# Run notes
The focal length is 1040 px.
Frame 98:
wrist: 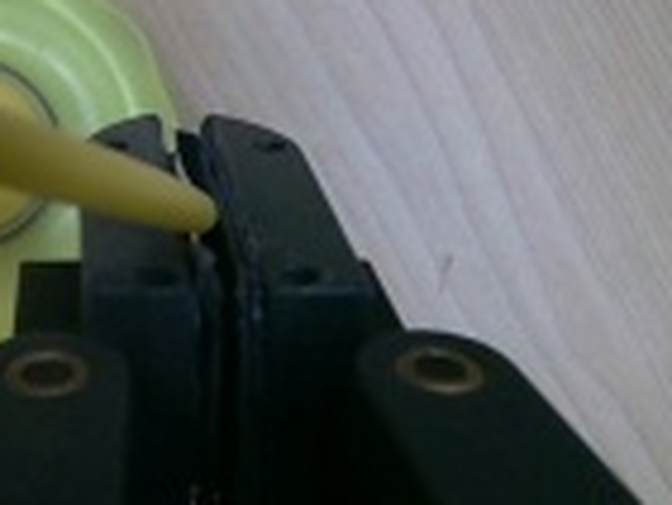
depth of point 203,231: 0.096 m
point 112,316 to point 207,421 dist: 0.012 m
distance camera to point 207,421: 0.086 m
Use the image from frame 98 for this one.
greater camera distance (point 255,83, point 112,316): Point 255,83
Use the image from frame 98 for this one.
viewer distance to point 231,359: 0.086 m
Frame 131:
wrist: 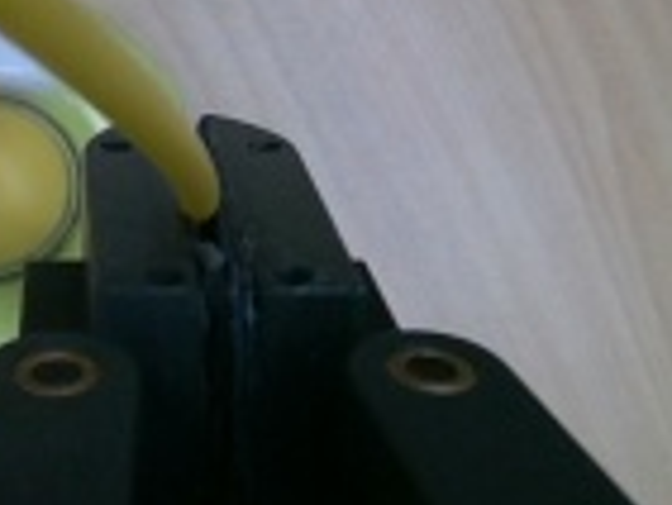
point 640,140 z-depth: 0.370 m
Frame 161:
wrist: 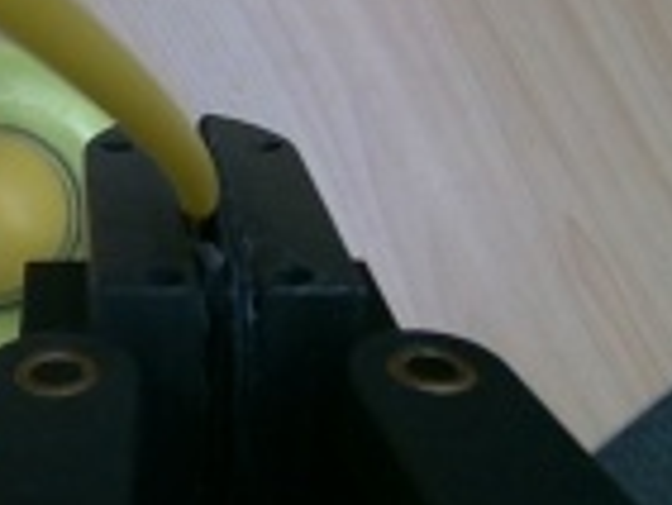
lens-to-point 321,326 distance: 0.085 m
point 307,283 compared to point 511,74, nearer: Point 307,283
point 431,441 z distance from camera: 0.071 m
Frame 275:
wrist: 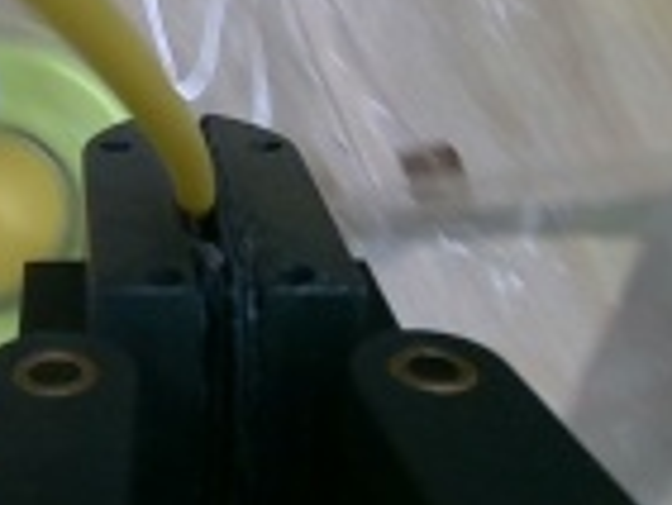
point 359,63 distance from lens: 0.329 m
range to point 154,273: 0.084 m
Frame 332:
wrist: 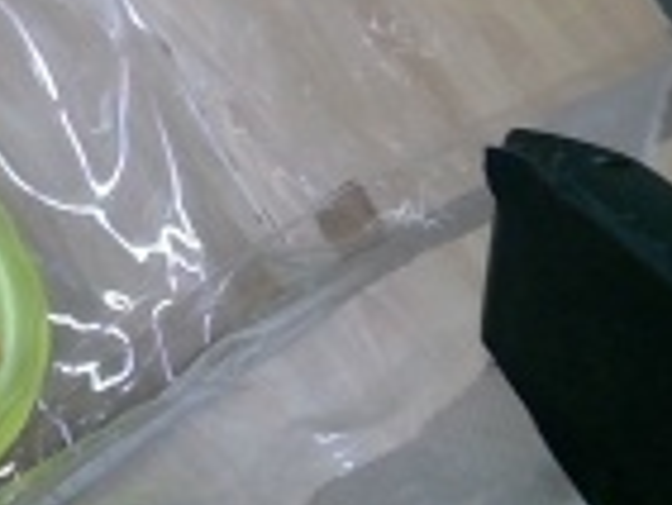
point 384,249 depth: 0.361 m
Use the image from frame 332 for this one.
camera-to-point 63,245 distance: 0.311 m
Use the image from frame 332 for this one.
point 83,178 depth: 0.318 m
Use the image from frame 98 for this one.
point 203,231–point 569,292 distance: 0.217 m
